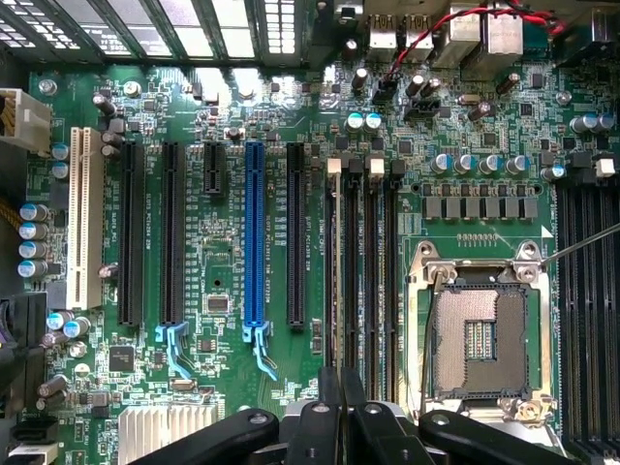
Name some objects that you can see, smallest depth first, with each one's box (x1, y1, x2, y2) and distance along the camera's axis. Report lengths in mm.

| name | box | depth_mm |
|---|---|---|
| silver metal heatsink | [118, 406, 217, 465] | 182 |
| green computer motherboard | [30, 59, 617, 465] | 194 |

